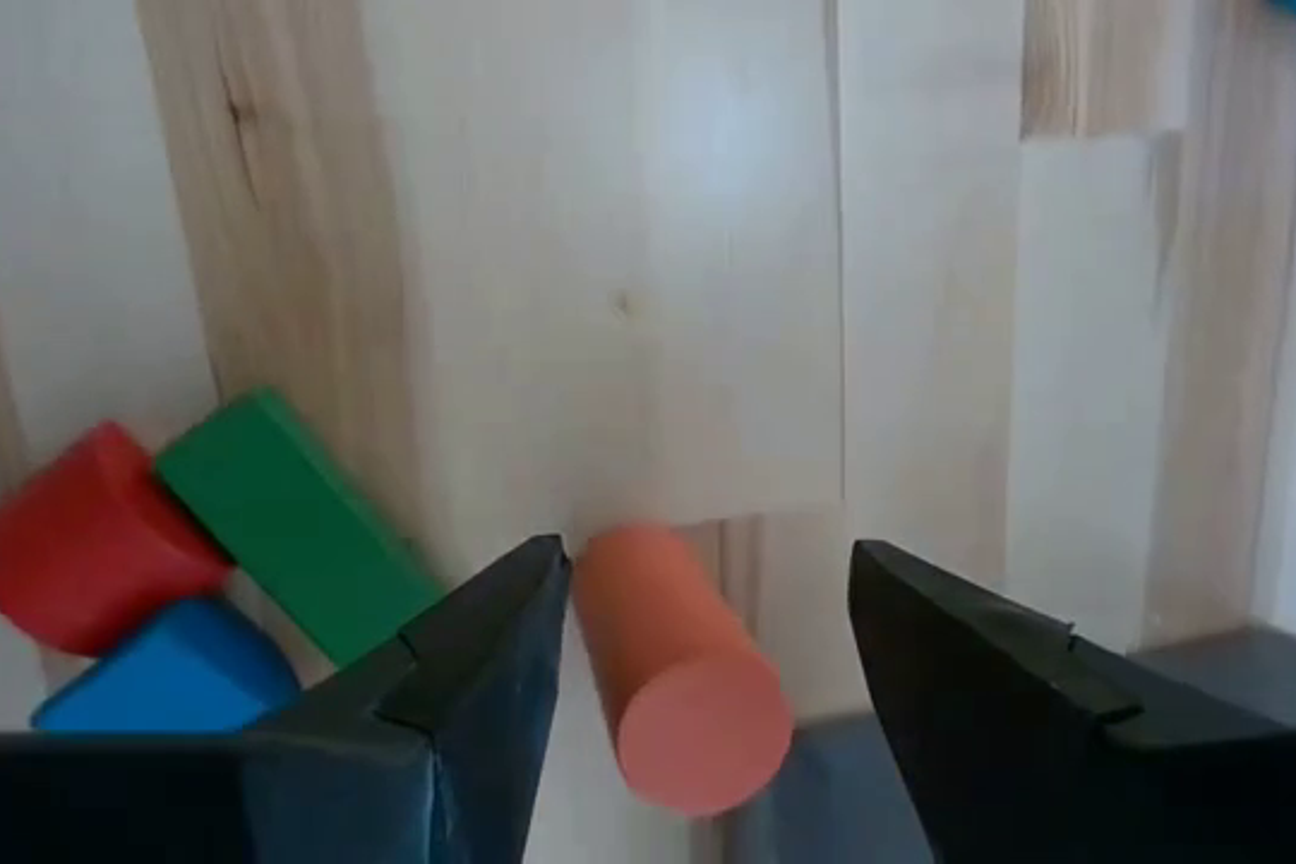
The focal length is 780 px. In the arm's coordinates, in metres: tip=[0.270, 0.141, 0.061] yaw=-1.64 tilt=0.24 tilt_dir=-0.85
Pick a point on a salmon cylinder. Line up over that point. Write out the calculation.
Salmon cylinder: at (678, 668)
Going straight down, the gripper lands at: (633, 463)
Gap right in the picture: about -0.003 m
Gap up in the picture: about -0.019 m
Picture right, in the arm's axes = (cos(yaw), sin(yaw)) = (cos(-1.64), sin(-1.64)) = (-0.069, -0.998)
Picture up, in the arm's axes = (-sin(yaw), cos(yaw)) = (0.998, -0.069)
Move = gap right * picture right + gap up * picture up = -0.003 * (-0.069, -0.998) + (-0.019) * (0.998, -0.069) = (-0.019, 0.004) m
Target = tip + move = (0.270, 0.141) + (-0.019, 0.004) = (0.251, 0.145) m
Length of the move = sqrt((-0.019)^2 + 0.004^2) = 0.019 m
Already lined up (within 0.02 m)? 0.019 < 0.02, so yes
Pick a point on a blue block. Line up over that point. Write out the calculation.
Blue block: at (171, 680)
Going straight down, the gripper lands at: (633, 463)
Gap right in the picture: about -0.089 m
Gap up in the picture: about -0.031 m
Picture right, in the arm's axes = (cos(yaw), sin(yaw)) = (cos(-1.64), sin(-1.64)) = (-0.069, -0.998)
Picture up, in the arm's axes = (-sin(yaw), cos(yaw)) = (0.998, -0.069)
Move = gap right * picture right + gap up * picture up = -0.089 * (-0.069, -0.998) + (-0.031) * (0.998, -0.069) = (-0.025, 0.091) m
Target = tip + move = (0.270, 0.141) + (-0.025, 0.091) = (0.245, 0.232) m
Length of the move = sqrt((-0.025)^2 + 0.091^2) = 0.094 m
Already lined up (within 0.02 m)? 0.094 >= 0.02, so no
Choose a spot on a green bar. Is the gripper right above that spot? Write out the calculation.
Green bar: at (303, 529)
Going straight down, the gripper lands at: (633, 463)
Gap right in the picture: about -0.067 m
Gap up in the picture: about -0.007 m
Picture right, in the arm's axes = (cos(yaw), sin(yaw)) = (cos(-1.64), sin(-1.64)) = (-0.069, -0.998)
Picture up, in the arm's axes = (-sin(yaw), cos(yaw)) = (0.998, -0.069)
Move = gap right * picture right + gap up * picture up = -0.067 * (-0.069, -0.998) + (-0.007) * (0.998, -0.069) = (-0.002, 0.067) m
Target = tip + move = (0.270, 0.141) + (-0.002, 0.067) = (0.268, 0.208) m
Length of the move = sqrt((-0.002)^2 + 0.067^2) = 0.067 m
Lined up (within 0.02 m)? 0.067 >= 0.02, so no
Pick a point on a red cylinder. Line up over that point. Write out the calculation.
Red cylinder: at (75, 541)
Going straight down, the gripper lands at: (633, 463)
Gap right in the picture: about -0.104 m
Gap up in the picture: about -0.005 m
Picture right, in the arm's axes = (cos(yaw), sin(yaw)) = (cos(-1.64), sin(-1.64)) = (-0.069, -0.998)
Picture up, in the arm's axes = (-sin(yaw), cos(yaw)) = (0.998, -0.069)
Move = gap right * picture right + gap up * picture up = -0.104 * (-0.069, -0.998) + (-0.005) * (0.998, -0.069) = (0.002, 0.104) m
Target = tip + move = (0.270, 0.141) + (0.002, 0.104) = (0.272, 0.245) m
Length of the move = sqrt(0.002^2 + 0.104^2) = 0.104 m
Already lined up (within 0.02 m)? 0.104 >= 0.02, so no
